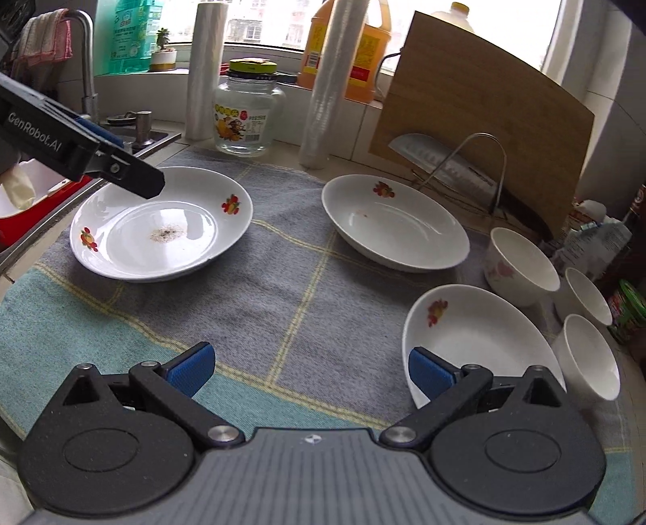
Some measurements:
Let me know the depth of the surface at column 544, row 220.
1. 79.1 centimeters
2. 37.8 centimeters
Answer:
2.
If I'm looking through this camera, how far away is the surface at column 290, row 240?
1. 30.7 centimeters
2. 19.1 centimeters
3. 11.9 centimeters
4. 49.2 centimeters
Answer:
1.
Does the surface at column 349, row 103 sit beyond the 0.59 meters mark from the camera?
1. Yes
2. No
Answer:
2.
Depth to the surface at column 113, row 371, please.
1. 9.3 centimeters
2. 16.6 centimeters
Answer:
2.
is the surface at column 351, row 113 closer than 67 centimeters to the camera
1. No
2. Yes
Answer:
2.
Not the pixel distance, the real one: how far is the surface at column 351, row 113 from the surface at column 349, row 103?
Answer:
1.8 centimeters
